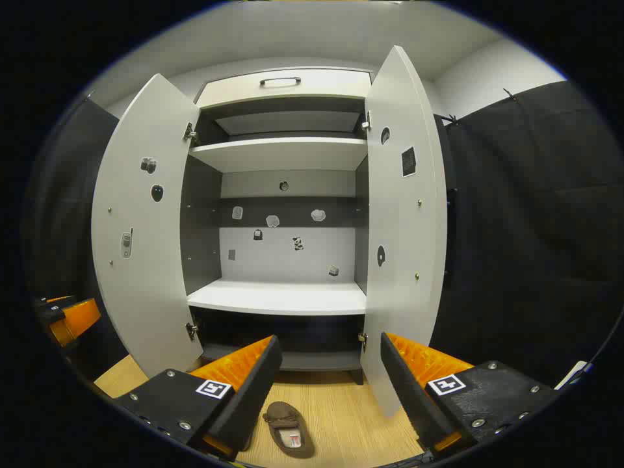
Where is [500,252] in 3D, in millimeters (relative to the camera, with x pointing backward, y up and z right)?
(-636, -88, 833)

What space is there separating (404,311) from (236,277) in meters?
0.653

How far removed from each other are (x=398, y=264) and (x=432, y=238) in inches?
4.03

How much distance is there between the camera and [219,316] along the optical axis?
0.671 metres

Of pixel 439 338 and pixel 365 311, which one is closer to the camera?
pixel 365 311

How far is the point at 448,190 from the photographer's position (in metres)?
0.902

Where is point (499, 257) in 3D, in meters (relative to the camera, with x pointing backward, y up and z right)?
(-0.636, -0.111, 0.830)

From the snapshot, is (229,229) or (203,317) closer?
(203,317)

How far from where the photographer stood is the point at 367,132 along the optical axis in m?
0.452

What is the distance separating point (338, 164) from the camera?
66.7 cm

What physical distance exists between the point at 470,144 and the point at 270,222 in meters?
1.150

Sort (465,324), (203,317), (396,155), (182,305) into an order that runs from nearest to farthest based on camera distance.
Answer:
1. (396,155)
2. (182,305)
3. (203,317)
4. (465,324)

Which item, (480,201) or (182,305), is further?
(480,201)

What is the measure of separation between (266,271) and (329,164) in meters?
0.493

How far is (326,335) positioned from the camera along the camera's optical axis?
2.105ft

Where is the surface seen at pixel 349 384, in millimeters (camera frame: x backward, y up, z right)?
(-488, -543, 107)

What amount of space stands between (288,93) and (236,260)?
673mm

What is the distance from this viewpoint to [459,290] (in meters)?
0.806

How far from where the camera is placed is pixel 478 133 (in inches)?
28.99

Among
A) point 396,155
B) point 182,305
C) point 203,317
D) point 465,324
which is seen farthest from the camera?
point 465,324

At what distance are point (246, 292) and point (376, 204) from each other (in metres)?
0.453

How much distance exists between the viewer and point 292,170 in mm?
746

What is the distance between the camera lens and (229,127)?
640 millimetres
